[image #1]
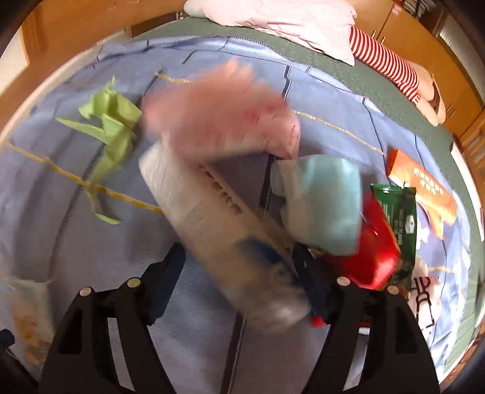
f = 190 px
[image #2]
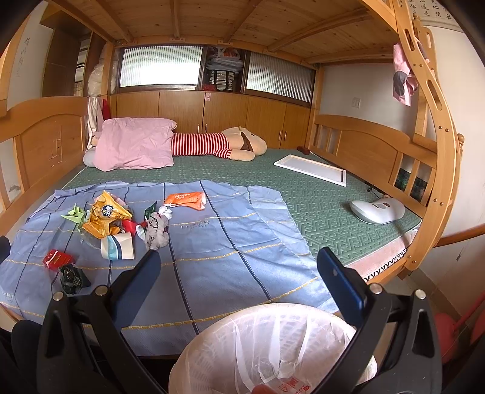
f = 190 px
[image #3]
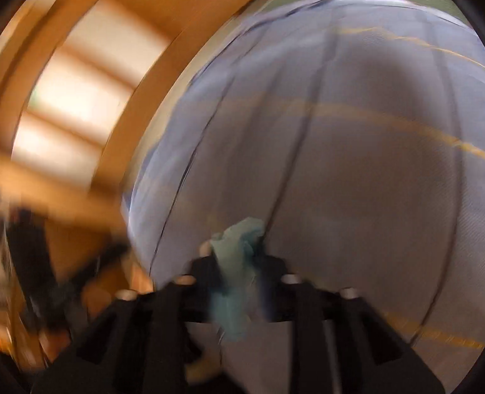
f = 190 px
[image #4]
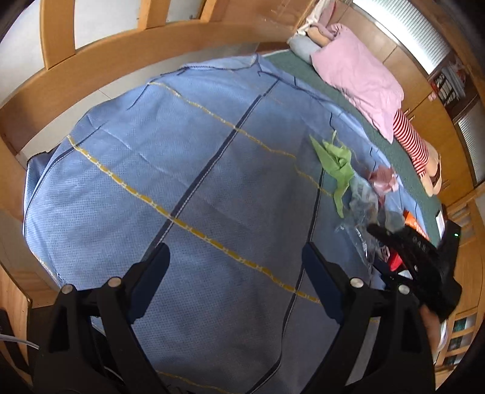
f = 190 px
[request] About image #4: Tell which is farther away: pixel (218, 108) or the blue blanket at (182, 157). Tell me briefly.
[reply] Pixel (218, 108).
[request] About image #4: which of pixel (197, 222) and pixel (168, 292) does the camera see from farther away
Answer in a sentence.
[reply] Pixel (197, 222) sits farther back.
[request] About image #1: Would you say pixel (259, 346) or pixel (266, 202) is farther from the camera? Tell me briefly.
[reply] Pixel (266, 202), by depth.
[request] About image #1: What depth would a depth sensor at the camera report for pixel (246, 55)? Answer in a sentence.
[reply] It's roughly 0.199 metres from the lens.
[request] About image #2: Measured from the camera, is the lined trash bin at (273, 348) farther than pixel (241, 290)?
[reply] No.
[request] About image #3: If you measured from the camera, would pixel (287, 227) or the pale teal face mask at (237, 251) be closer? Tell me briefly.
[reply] Looks like the pale teal face mask at (237, 251).
